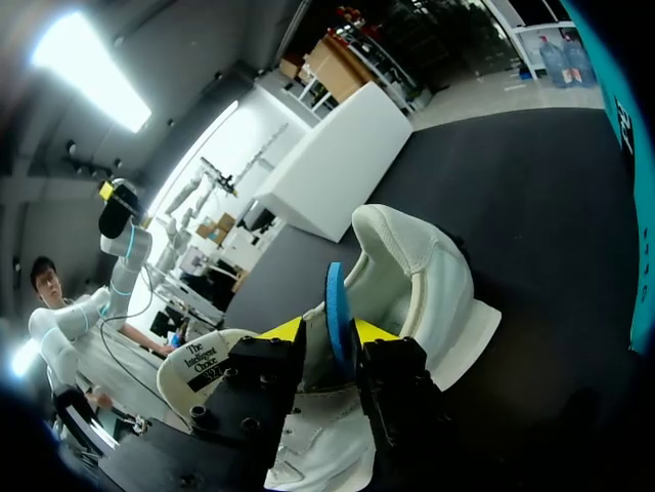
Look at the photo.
* **estimated depth of the blue insole located at <337, 301>:** 0.11 m.
* **depth gap pixel <253, 168> vs pixel <446, 306>:** 3.88 m.
* **the shoe located at <430, 278> / pixel <288, 107> distance:** 5.30 m.
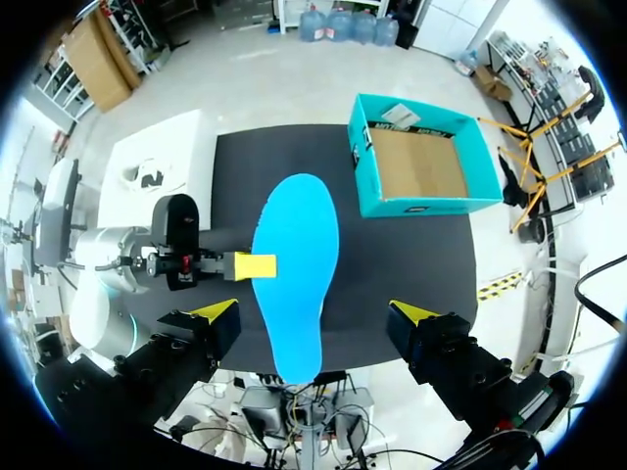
* **estimated depth of the paper tag located at <401, 115>:** 0.49 m.
* **depth gap pixel <411, 383> vs the white box located at <185, 137>:** 0.66 m.
* **the white box located at <185, 137> / the paper tag located at <401, 115> distance:** 0.62 m.
